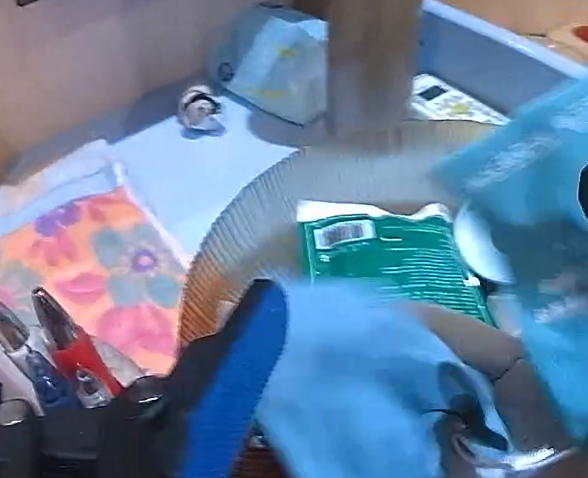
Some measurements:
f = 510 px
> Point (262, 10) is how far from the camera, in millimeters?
440 mm.
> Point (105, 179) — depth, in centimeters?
36.9 cm.
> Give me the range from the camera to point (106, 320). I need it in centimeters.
29.5 cm.
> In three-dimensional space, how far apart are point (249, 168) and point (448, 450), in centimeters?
27.2 cm.
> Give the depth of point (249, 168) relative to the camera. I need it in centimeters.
39.2 cm.
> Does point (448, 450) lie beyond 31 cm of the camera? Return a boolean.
False
